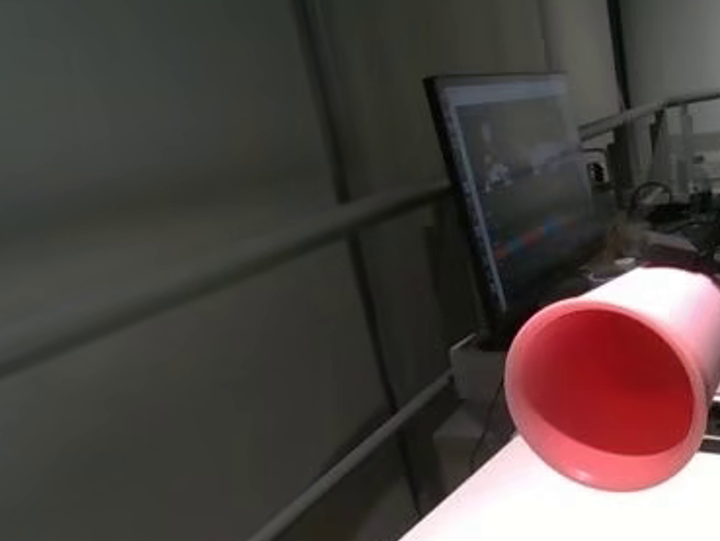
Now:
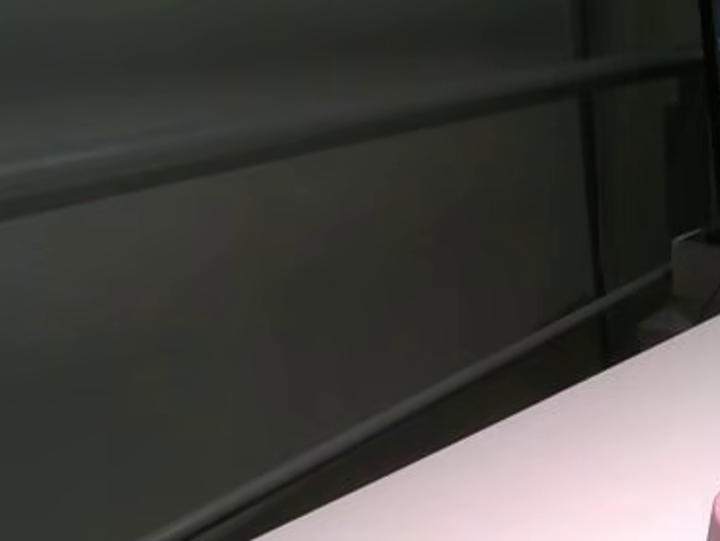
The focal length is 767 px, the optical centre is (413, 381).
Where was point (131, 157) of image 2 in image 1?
out of view
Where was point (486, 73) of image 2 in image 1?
[255, 217]
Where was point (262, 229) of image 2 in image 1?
[46, 408]
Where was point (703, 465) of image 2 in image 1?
out of view
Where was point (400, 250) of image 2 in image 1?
[195, 401]
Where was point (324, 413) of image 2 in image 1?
out of view
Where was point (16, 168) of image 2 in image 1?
out of view
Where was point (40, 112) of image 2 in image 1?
out of view
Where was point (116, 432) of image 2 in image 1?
out of view
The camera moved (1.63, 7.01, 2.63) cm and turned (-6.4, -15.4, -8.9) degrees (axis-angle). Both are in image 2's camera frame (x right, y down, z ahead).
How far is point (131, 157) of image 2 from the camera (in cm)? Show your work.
In image 1: out of view, so can't triangulate
Depth by eye: about 63.5 cm
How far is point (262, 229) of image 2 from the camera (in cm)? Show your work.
In image 1: (46, 408)
Lens distortion: small
With the camera's turn undone = (46, 408) rotated by (6.4, 15.4, 8.9) degrees = (280, 286)
Disparity in y = 286 - 229 = 57 px
Pixels from centre = 286 - 381 = -95 px
Depth = (focal length * move down - pixels from centre * move ahead) / disparity = (767 * 7.01 - (-95) * 2.63) / 57 = (5376.67 - (-249.85)) / 57 = 5626.52 / 57 = 98.7 cm
